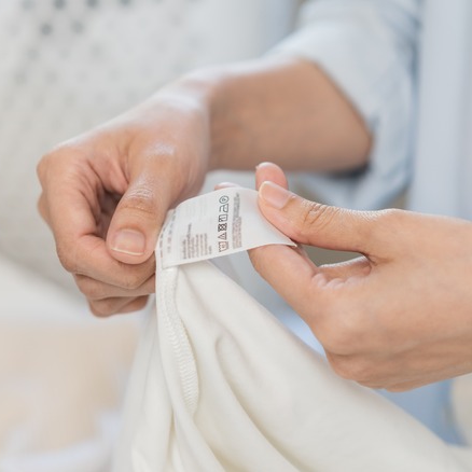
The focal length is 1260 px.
Operator: how far is the point at (146, 275) from the point at (308, 136) in real life
Robot: 22.7cm
Operator: Please tell me the depth of the garment tag as seen from the camera.
Robot: 54.0cm
Operator: camera to the point at (31, 370) distance pls
Robot: 71.6cm
Operator: In this picture, how far from the camera is the point at (146, 275)?
Robot: 56.9cm
Operator: From this vantage point, how far off is the point at (308, 136)?
Robot: 76.2cm
Operator: If I drew a straight line from the point at (109, 365) to the garment tag near (216, 227), how long would it be?
Robot: 20.8cm
